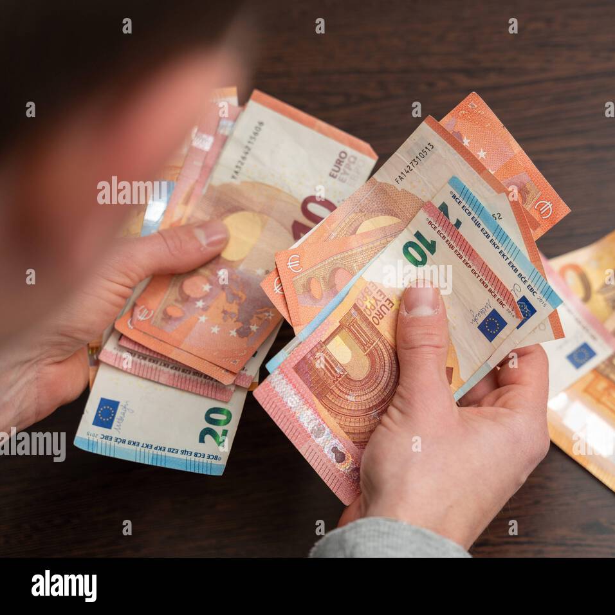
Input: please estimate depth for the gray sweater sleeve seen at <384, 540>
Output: Approx. 15.3 inches
